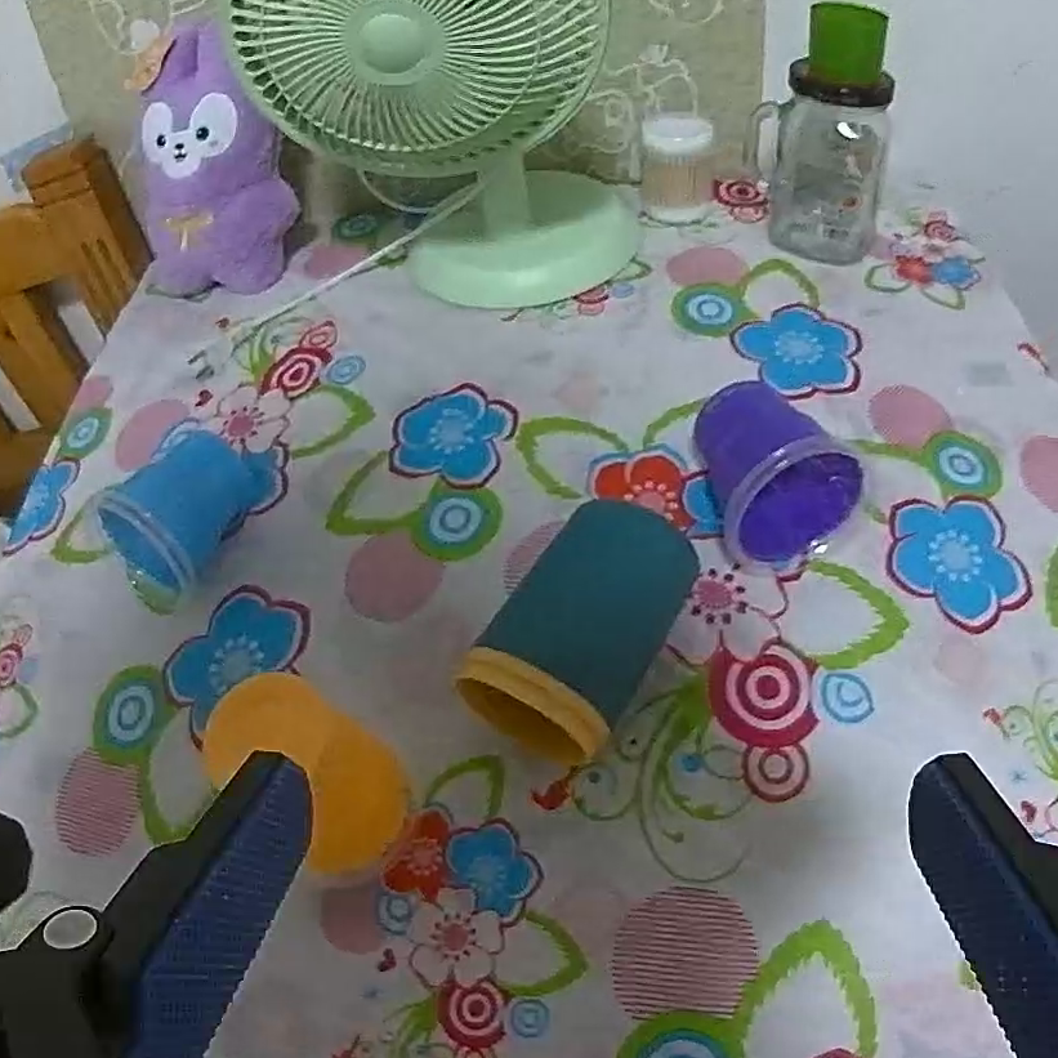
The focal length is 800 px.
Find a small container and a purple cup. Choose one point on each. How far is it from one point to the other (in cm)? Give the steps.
Small container: at (675, 142), depth ≈ 52.9 cm
Purple cup: at (760, 450), depth ≈ 35.0 cm
Offset across the image ≈ 25.4 cm
Depth offset = 52.9 − 35.0 = 17.9 cm
Distance = √(offset across the image² + depth offset²) = √(25.4² + 17.9²) = 31.1 cm
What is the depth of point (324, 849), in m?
0.275
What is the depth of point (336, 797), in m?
0.272
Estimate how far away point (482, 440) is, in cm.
45.1
